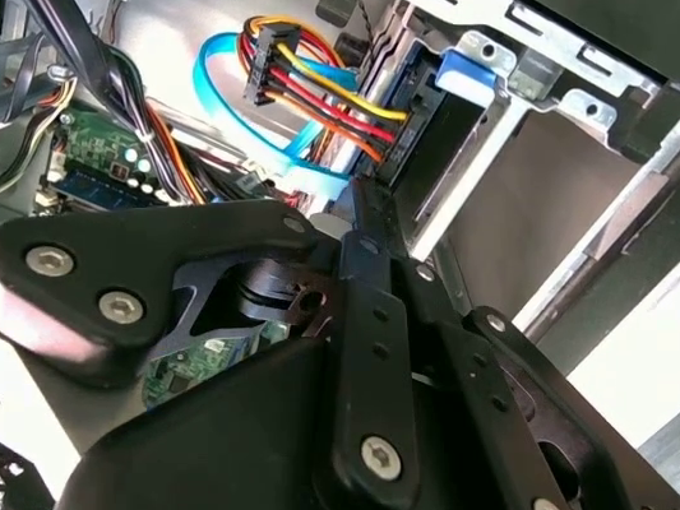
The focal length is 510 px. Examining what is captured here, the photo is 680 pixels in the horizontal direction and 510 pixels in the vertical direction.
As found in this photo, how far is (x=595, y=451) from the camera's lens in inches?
3.69

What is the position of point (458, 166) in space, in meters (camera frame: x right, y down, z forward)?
(0.038, -0.029, 0.164)

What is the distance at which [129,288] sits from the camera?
75 mm

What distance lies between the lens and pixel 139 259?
82 millimetres

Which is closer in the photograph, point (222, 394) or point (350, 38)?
point (222, 394)

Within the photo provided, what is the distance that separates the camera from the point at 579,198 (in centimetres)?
20.2

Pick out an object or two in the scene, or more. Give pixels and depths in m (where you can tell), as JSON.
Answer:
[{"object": "disk", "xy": [417, 126], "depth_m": 0.151}, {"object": "blue data cable", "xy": [229, 109]}]

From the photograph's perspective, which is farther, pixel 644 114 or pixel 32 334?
pixel 644 114

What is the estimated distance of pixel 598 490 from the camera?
0.089 meters

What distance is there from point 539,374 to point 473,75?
0.082 m

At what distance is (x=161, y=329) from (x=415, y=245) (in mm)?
116

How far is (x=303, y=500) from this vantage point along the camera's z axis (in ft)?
0.206

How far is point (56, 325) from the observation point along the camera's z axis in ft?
0.217

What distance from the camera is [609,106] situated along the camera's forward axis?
14.5 cm

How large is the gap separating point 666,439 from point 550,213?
1.810 meters

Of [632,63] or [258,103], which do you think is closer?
[632,63]

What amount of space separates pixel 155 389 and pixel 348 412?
0.376 meters

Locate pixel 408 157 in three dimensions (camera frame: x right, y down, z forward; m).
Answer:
(0.022, -0.031, 0.162)
